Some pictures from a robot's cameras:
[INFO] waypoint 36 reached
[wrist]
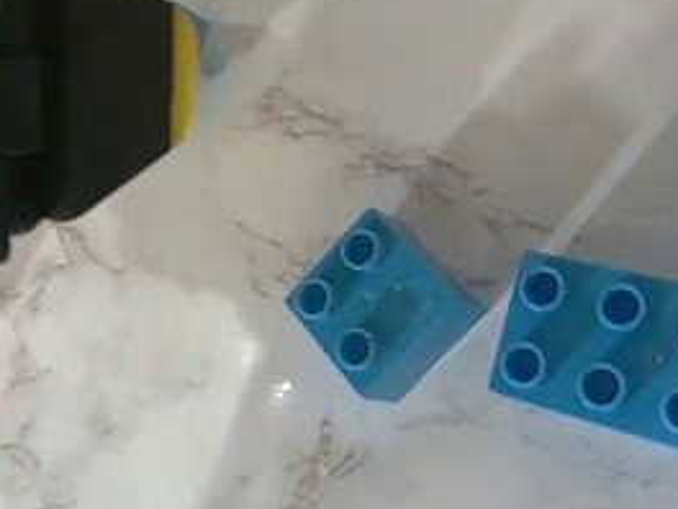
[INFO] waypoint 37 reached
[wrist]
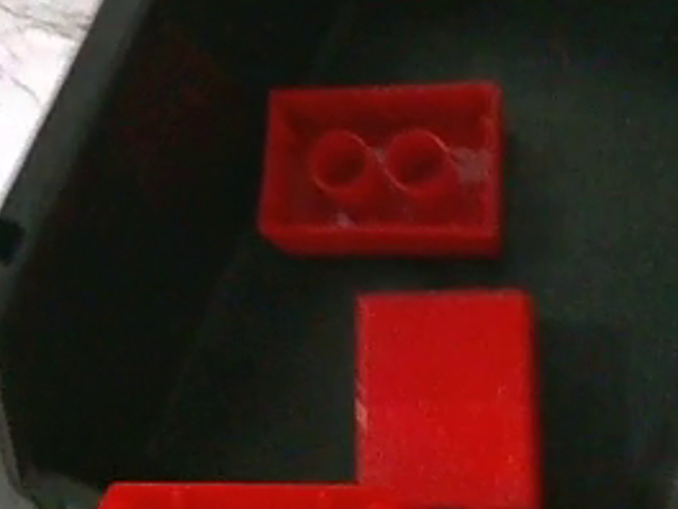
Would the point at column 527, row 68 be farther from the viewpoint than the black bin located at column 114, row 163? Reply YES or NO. YES.
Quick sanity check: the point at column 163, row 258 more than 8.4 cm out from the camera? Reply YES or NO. YES.
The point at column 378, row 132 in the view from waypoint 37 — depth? The estimated depth of the point at column 378, row 132 in the view from waypoint 37 from the camera is 21.5 cm.
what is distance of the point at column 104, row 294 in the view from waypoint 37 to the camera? The point at column 104, row 294 in the view from waypoint 37 lies at roughly 19.0 cm from the camera.
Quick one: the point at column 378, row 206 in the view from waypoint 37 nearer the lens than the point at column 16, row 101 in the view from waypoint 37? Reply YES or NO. YES.
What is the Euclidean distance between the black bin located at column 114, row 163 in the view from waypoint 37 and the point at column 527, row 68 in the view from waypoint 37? The direct distance between the black bin located at column 114, row 163 in the view from waypoint 37 and the point at column 527, row 68 in the view from waypoint 37 works out to 10.1 cm.
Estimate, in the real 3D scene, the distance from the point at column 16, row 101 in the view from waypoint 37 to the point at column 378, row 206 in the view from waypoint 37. The Euclidean distance from the point at column 16, row 101 in the view from waypoint 37 to the point at column 378, row 206 in the view from waypoint 37 measures 11.2 cm.
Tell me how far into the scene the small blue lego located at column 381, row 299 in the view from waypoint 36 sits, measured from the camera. The depth at the small blue lego located at column 381, row 299 in the view from waypoint 36 is 23.2 cm.
